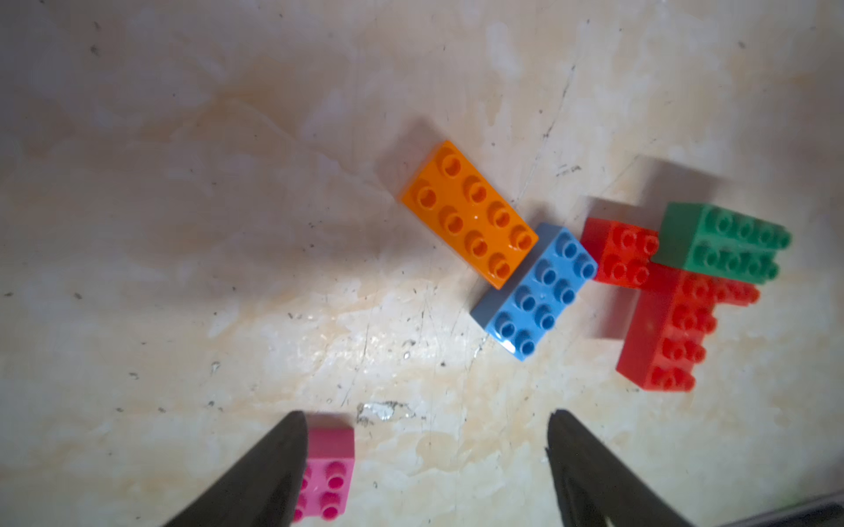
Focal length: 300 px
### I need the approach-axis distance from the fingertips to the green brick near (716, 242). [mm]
78 mm.

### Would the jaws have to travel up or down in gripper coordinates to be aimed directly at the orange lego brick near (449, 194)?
Up.

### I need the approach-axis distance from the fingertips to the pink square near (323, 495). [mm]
18 mm.

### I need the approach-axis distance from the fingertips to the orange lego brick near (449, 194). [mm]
64 mm.

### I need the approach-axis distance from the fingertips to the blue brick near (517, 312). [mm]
61 mm.

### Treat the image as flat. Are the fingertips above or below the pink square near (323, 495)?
Above.

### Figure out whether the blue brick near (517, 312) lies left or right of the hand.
Right.

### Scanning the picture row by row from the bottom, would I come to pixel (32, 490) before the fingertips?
Yes.

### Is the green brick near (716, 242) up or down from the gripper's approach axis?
Up.

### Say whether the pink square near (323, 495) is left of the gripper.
Yes.

